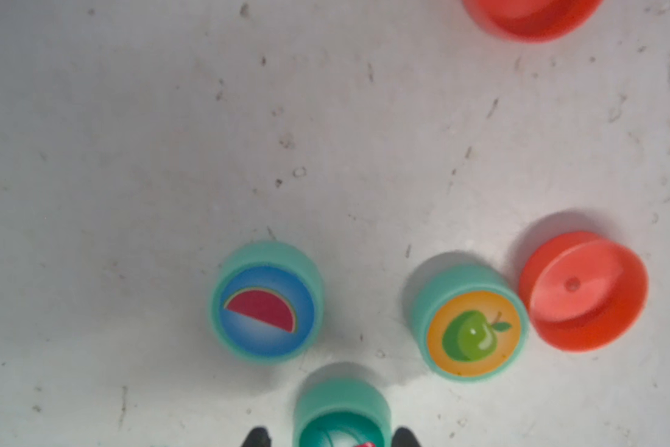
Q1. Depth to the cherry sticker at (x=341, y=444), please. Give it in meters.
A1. Estimated at 0.105 m.

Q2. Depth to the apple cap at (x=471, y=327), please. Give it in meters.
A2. Estimated at 0.096 m.

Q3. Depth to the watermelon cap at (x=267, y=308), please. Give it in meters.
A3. Estimated at 0.092 m.

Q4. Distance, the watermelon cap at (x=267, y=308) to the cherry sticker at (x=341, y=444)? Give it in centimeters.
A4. I'd say 4.1 cm.

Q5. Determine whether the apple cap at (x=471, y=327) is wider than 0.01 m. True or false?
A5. true

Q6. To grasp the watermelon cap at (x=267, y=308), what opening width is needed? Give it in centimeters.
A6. Around 2.5 cm, I'd say.

